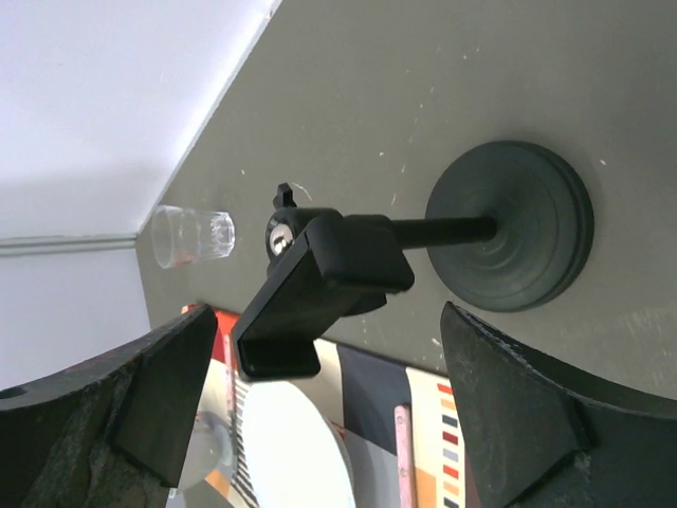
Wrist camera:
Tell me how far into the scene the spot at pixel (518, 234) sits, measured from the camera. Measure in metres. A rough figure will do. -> 0.25 metres
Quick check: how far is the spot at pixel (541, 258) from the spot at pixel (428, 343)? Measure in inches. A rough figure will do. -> 5 inches
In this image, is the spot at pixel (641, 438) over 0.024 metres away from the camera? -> yep
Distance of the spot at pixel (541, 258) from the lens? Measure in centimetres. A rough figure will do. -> 25 centimetres
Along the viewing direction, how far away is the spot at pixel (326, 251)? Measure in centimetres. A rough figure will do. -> 12 centimetres
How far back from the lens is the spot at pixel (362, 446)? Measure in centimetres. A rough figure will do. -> 40 centimetres
